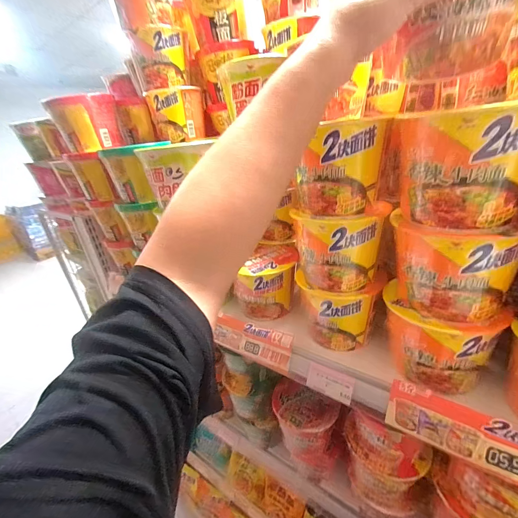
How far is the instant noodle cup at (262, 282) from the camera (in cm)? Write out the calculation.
Opposite edges: (266, 245), (266, 319)
Real span ≈ 14.9 cm
Apparent span = 319 − 245 = 74 px
Focal length ≈ 280 px
Distance from the camera = focal length × real span / apparent span = 280 × 14.9 / 74 = 56.4 cm
